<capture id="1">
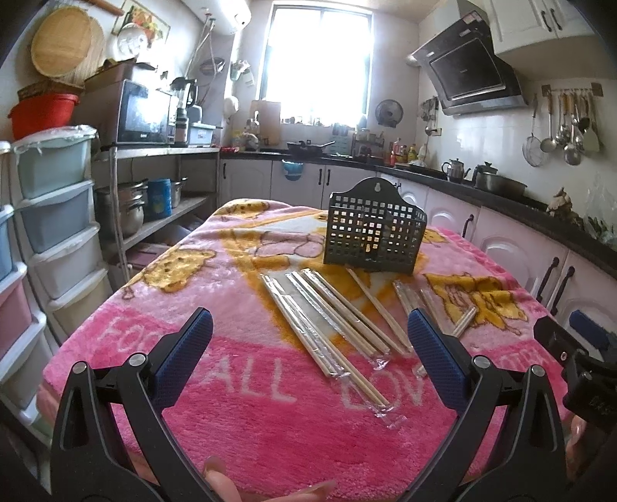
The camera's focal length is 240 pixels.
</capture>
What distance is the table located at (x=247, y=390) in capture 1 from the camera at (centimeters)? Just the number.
17.7
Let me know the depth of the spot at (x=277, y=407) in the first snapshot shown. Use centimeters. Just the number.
16.4
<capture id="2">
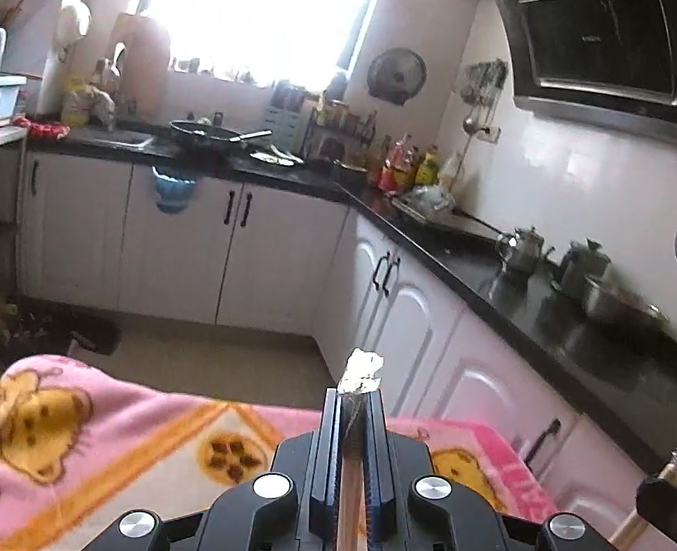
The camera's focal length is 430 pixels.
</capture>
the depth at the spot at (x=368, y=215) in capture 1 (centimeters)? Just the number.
39.4
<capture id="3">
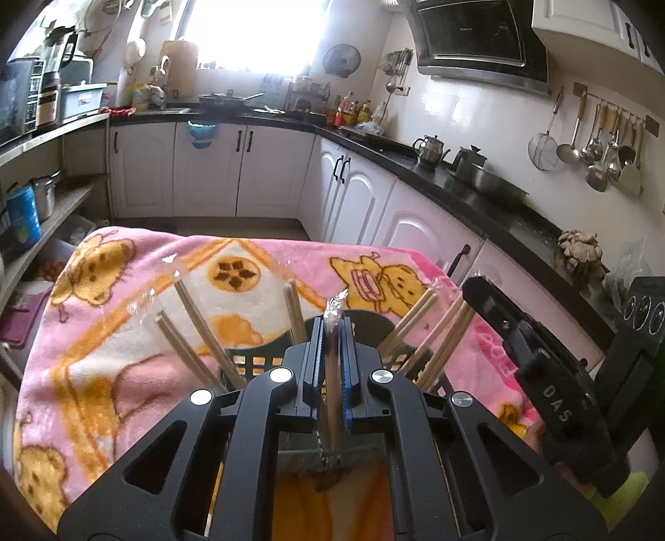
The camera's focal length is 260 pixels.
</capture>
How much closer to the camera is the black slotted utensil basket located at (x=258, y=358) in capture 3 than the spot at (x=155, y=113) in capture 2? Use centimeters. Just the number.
158.2
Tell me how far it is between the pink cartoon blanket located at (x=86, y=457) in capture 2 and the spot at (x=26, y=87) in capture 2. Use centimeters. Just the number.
147.1
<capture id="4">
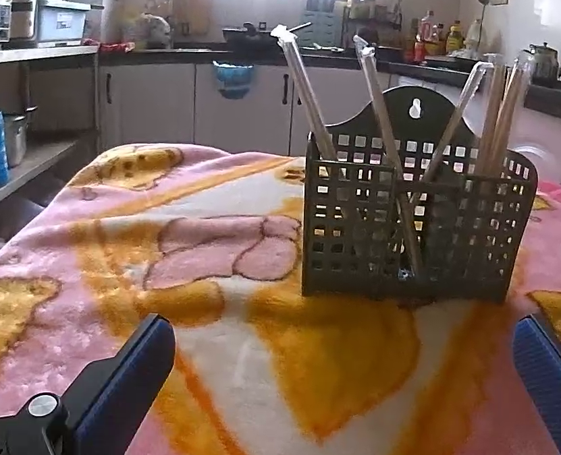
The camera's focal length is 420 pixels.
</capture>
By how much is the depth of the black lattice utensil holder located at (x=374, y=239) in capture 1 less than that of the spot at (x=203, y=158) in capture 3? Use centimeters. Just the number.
80.4
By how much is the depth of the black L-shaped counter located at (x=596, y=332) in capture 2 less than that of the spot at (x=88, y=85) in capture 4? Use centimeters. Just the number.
68.2
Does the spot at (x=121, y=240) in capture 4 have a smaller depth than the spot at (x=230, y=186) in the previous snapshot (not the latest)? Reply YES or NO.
YES
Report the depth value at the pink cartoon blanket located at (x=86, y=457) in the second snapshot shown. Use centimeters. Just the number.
40.7
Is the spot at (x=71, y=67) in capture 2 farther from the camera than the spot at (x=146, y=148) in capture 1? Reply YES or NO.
YES
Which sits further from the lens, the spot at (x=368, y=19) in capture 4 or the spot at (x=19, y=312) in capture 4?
spot at (x=368, y=19) in capture 4
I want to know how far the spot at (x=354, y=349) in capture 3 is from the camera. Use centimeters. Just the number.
9.4
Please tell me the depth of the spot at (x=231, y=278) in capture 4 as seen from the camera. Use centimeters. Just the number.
33.7
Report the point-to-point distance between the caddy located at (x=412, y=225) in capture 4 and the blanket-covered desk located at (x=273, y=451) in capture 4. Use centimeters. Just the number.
18.9
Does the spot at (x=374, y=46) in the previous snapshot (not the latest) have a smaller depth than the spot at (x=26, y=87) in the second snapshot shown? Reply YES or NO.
NO
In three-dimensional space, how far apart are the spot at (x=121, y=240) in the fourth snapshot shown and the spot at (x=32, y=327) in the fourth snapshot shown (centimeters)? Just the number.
14.7
